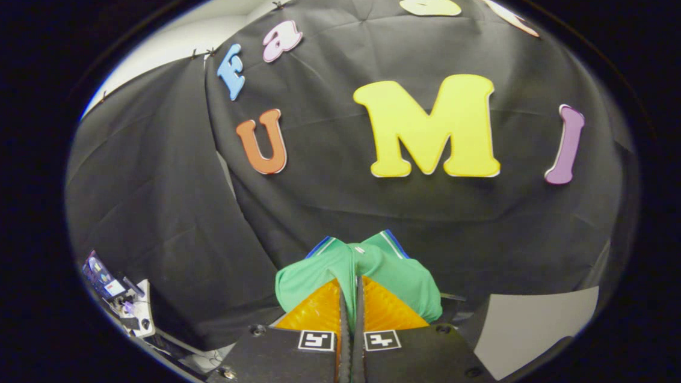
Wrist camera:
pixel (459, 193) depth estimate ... 0.51 metres.
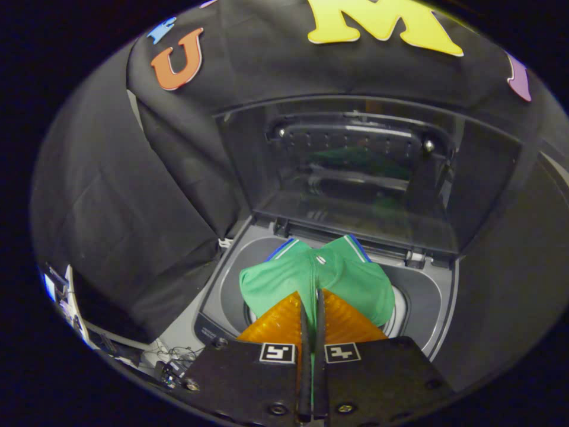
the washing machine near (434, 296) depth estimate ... 0.19 metres.
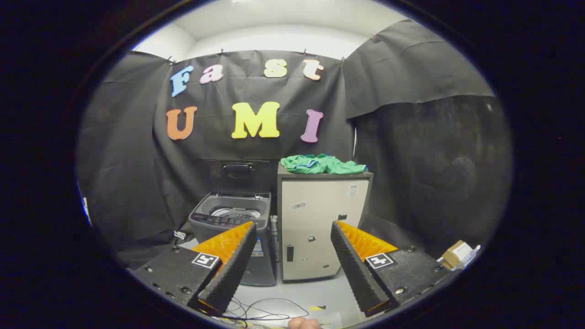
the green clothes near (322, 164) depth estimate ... 0.58 metres.
